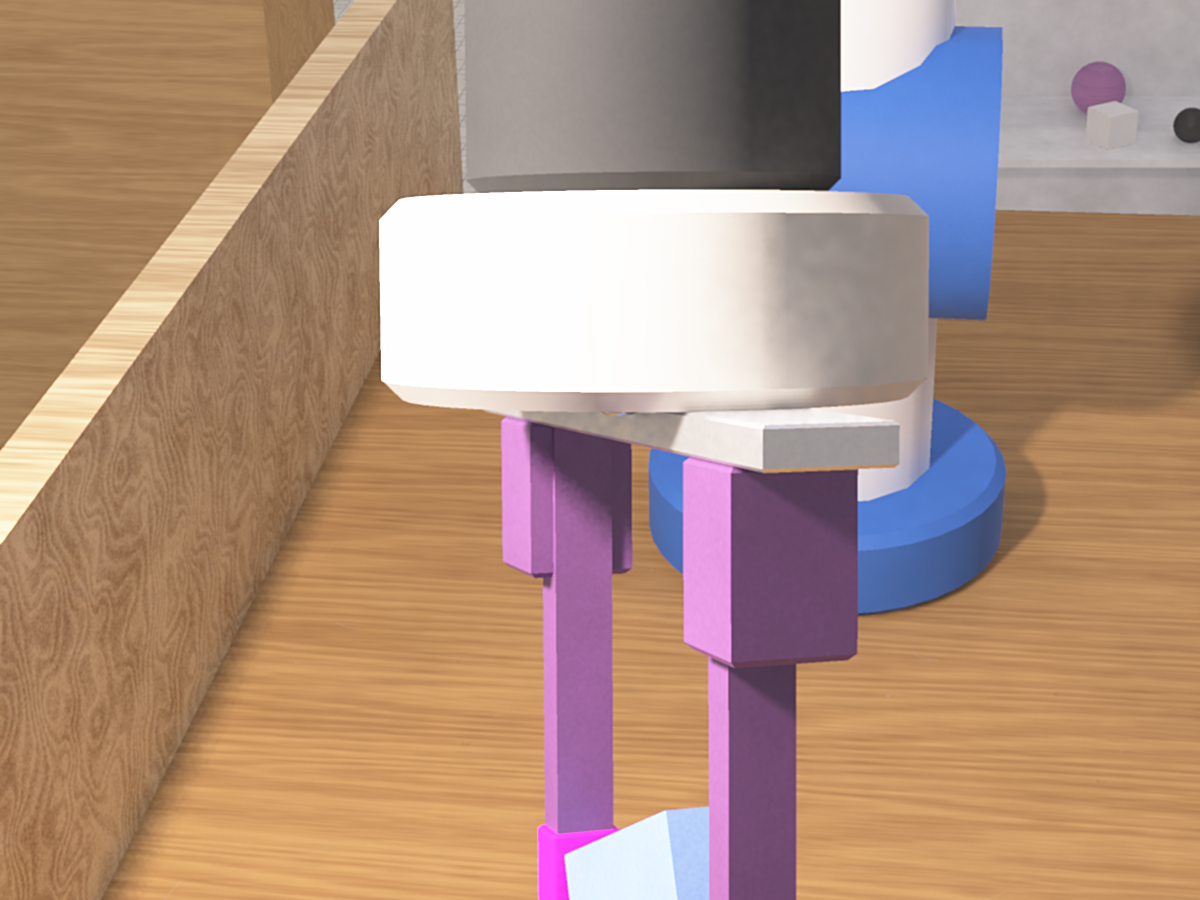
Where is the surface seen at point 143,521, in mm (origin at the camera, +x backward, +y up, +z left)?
(-715, -23, 148)

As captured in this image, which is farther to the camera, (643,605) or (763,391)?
(643,605)

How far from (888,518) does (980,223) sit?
0.123 meters

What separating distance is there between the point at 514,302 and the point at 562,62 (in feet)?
0.118

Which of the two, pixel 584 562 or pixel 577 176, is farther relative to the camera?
pixel 584 562

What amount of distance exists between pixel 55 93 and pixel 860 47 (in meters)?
1.315

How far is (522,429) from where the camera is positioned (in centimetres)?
37.5

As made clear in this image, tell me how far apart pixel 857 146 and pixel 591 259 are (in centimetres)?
47.7

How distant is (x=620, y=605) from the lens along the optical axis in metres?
0.837

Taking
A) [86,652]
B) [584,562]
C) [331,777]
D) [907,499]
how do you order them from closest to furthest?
[584,562], [86,652], [331,777], [907,499]

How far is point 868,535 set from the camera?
81.0 centimetres

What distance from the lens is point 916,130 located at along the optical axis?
75.7 cm

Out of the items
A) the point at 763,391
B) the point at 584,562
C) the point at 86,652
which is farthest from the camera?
the point at 86,652

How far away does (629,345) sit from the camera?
29.7 centimetres

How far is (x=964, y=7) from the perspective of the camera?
2.758 meters

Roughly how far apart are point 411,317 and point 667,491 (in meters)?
0.534

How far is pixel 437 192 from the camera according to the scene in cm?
115.8

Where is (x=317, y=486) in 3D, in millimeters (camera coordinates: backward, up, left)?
(-925, -15, 119)

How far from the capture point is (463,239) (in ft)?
1.003

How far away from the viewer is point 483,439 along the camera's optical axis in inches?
37.75

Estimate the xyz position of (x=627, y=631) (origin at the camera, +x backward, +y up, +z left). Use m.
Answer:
(-0.821, -0.068, -0.010)

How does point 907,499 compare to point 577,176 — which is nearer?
point 577,176
